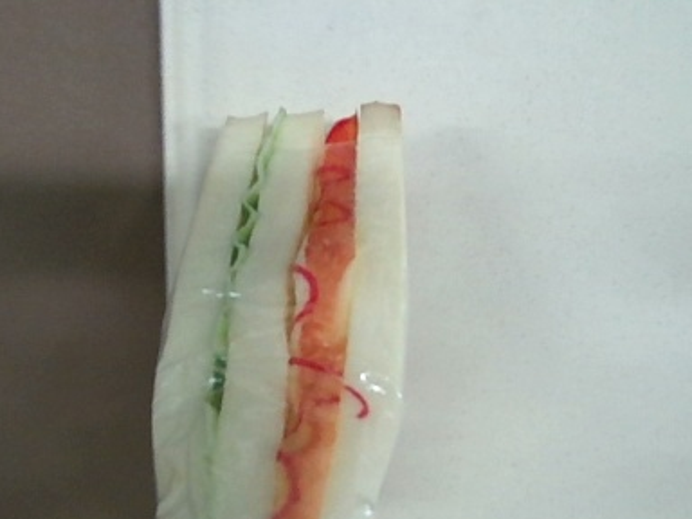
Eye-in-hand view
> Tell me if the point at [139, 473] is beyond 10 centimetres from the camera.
Yes
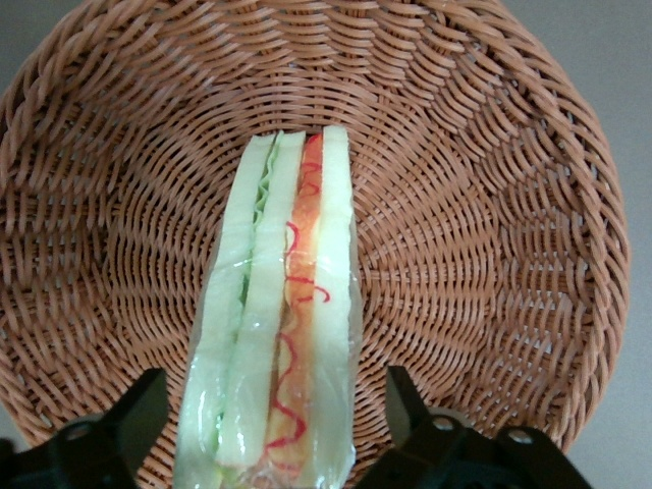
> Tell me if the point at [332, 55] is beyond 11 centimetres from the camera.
Yes
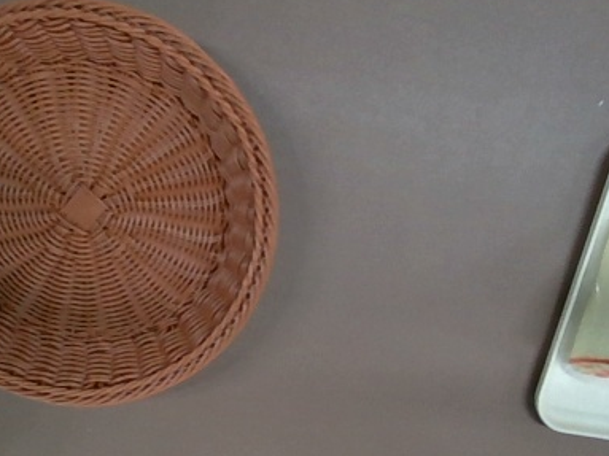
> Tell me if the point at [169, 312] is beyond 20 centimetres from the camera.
Yes
